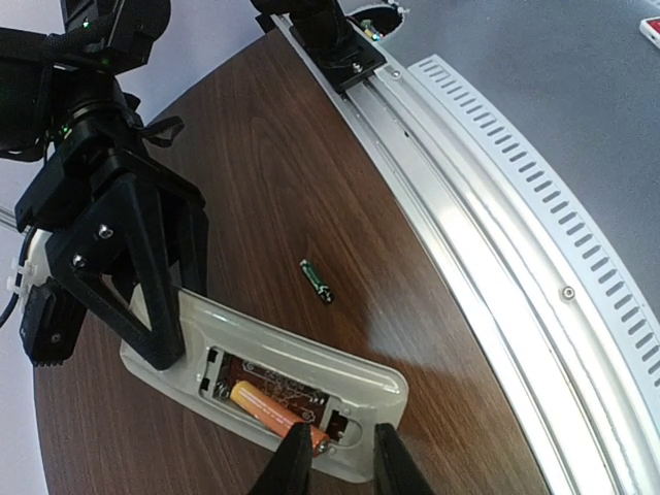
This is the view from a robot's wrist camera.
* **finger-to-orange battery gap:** 3.6 cm
